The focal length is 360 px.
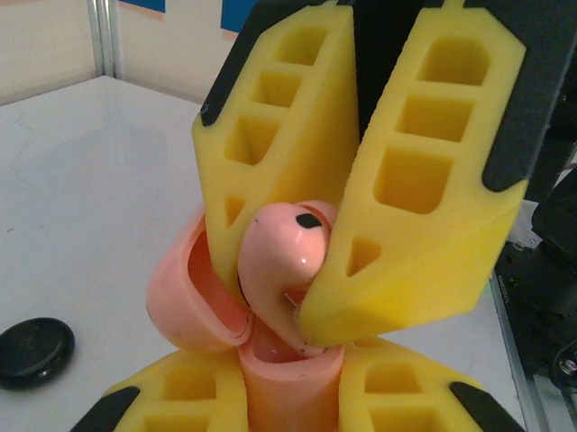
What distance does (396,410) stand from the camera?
0.056 metres

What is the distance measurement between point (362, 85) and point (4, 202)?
41.2cm

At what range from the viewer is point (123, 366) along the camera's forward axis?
0.252 metres

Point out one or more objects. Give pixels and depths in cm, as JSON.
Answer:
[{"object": "pink earbud", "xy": [284, 247], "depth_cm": 5.5}, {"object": "open charging case", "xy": [288, 391], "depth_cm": 6.1}]

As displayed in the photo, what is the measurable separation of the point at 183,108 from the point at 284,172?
63.3cm

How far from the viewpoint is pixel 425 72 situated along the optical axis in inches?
2.53

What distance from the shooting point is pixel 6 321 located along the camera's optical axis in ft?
0.859

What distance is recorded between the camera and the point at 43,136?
0.475 meters

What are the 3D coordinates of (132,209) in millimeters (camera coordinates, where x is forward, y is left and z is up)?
(392, 174, 7)

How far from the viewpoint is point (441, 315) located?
6.5 cm

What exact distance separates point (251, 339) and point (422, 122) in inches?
2.00

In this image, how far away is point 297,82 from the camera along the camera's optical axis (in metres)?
0.073

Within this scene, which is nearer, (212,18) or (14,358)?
(14,358)

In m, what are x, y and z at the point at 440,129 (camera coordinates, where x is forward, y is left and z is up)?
(0.062, -0.027, 0.015)

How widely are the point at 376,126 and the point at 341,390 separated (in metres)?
0.046

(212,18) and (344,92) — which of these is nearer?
(344,92)

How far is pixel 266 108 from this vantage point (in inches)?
2.81

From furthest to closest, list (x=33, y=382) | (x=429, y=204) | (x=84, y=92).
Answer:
(x=84, y=92) > (x=33, y=382) > (x=429, y=204)
